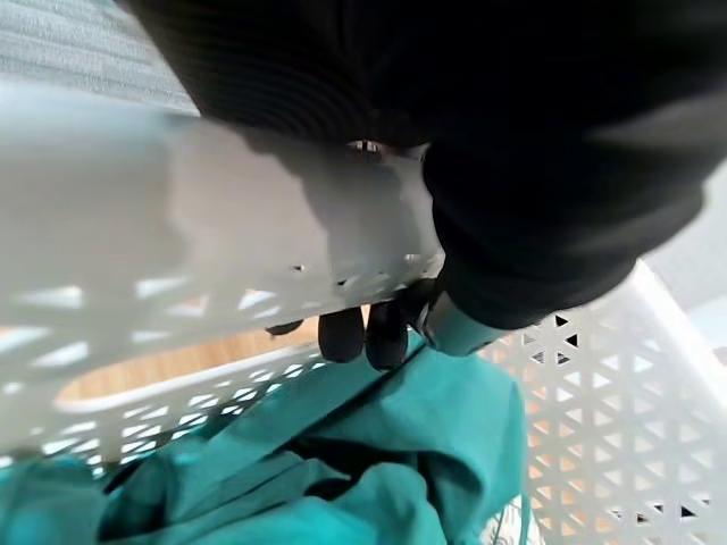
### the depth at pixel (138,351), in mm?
Around 70 mm.

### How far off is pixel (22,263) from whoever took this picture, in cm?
About 4.7 cm.

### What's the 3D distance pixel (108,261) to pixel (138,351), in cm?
Estimated: 2.3 cm.

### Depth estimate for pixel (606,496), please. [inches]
It's about 7.3 in away.

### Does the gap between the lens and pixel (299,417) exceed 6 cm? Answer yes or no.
yes

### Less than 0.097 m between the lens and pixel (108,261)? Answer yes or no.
yes

